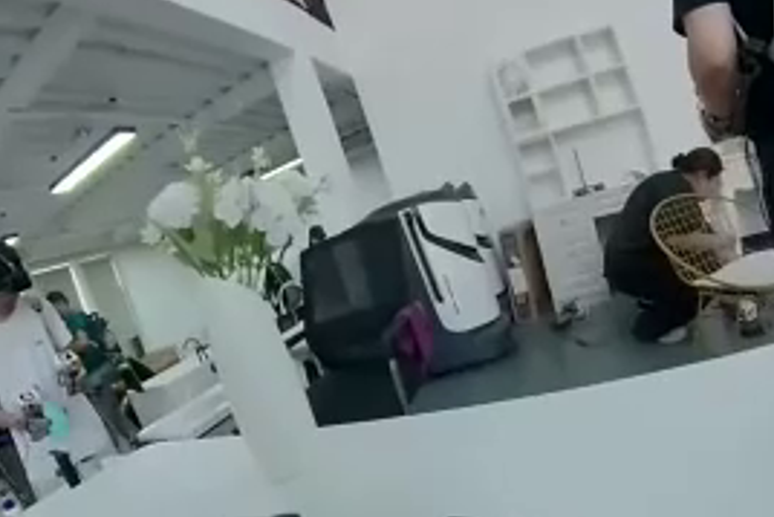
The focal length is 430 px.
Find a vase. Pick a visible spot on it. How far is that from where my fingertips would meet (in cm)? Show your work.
Where the fingertips would meet: pixel (342, 511), depth: about 10.7 cm
Vase: pixel (258, 374), depth: about 38.8 cm
Forward = object depth - fingertip depth = 38.8 - 10.7 = 28.1 cm
Right of the fingertips: about -9.4 cm
Down from the fingertips: about 0.9 cm
Total distance = sqrt(forward^2 + right^2 + down^2) = sqrt(28.1^2 + (-9.4)^2 + 0.9^2) = 29.6 cm
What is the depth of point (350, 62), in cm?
369.3
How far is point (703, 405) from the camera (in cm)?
25.9
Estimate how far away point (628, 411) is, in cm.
29.2
